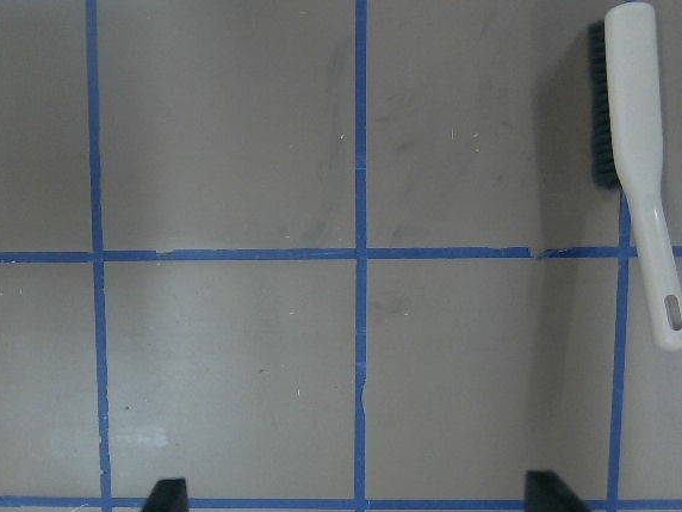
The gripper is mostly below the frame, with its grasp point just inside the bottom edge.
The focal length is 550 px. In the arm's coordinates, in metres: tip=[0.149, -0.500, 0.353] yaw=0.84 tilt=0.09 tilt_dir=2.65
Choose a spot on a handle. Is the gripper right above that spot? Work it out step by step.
Handle: pixel (668, 313)
Where the gripper would land: (336, 343)
Offset right in the image ≈ 0.253 m
Offset up in the image ≈ 0.028 m
Image right, in the arm's axes = (cos(yaw), sin(yaw)) = (cos(0.84), sin(0.84)) = (0.667, 0.745)
Image up, in the arm's axes = (-sin(yaw), cos(yaw)) = (-0.745, 0.667)
Move = offset right × image right + offset up × image up = 0.253 × (0.667, 0.745) + 0.028 × (-0.745, 0.667) = (0.148, 0.207) m
Target = tip + move = (0.149, -0.500) + (0.148, 0.207) = (0.297, -0.293) m
Length of the move = √(0.148² + 0.207²) = 0.254 m
Lined up (within 0.02 m)? 0.254 ≥ 0.02, so no
